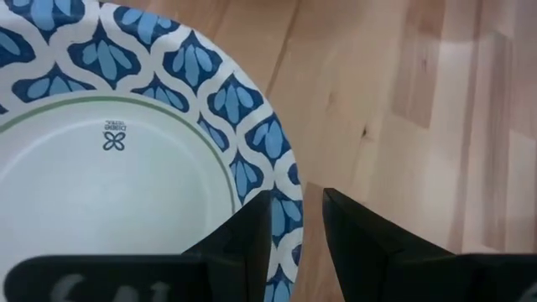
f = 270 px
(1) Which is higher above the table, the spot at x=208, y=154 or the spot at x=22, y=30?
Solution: The spot at x=22, y=30.
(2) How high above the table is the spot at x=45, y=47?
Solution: 3.6 cm.
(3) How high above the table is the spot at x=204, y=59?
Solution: 4.4 cm.
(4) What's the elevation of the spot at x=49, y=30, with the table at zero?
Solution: 4.2 cm.
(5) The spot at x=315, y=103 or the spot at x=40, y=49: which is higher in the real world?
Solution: The spot at x=40, y=49.
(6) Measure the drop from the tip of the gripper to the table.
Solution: 5.8 cm.
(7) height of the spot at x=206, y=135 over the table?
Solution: 2.2 cm.
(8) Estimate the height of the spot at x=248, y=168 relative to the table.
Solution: 3.3 cm.
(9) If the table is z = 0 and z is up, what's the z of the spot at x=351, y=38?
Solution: 0.0 cm.
